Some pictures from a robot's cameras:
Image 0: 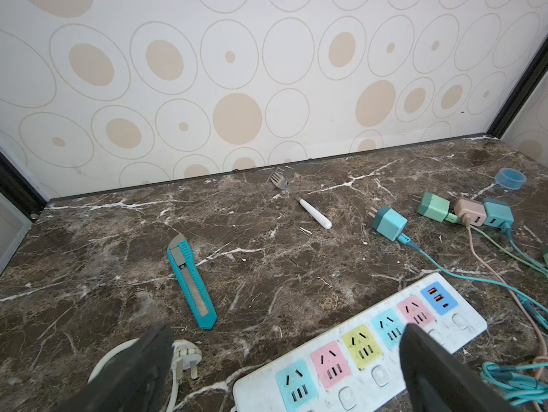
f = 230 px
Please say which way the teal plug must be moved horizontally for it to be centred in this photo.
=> left
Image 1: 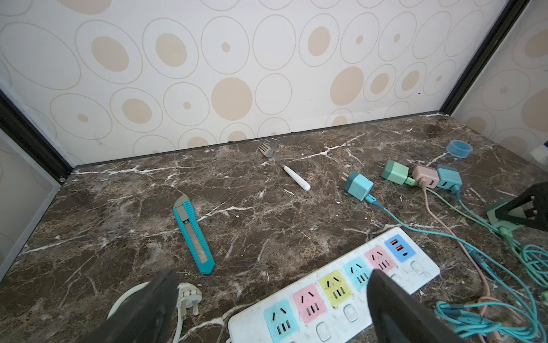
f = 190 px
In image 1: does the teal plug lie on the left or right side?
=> right
